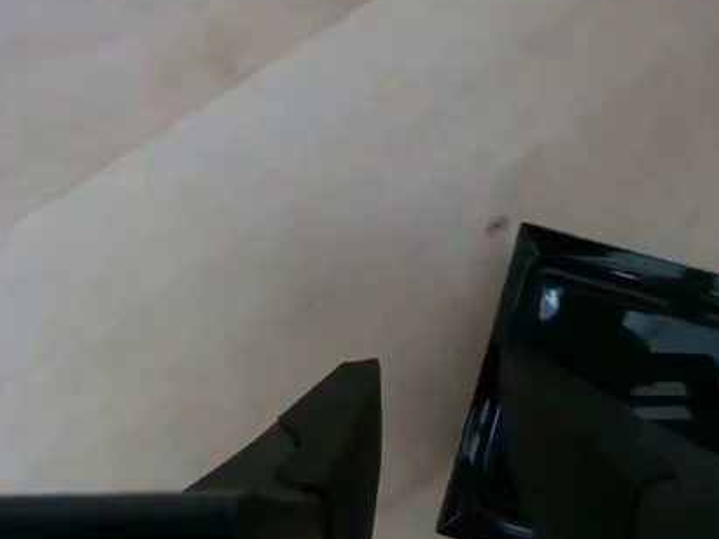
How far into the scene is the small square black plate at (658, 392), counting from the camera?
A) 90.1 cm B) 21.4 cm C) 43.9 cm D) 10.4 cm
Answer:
D
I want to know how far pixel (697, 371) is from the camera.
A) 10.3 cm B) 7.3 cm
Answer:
A
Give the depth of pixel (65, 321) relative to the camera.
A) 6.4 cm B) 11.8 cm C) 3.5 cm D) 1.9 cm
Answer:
B
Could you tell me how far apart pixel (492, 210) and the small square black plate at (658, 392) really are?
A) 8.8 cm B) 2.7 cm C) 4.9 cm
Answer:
C
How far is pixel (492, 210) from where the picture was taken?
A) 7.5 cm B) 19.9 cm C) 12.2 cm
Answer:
C
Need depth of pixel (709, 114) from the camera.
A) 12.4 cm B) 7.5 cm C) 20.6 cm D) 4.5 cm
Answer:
A
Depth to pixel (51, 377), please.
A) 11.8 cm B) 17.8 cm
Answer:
A
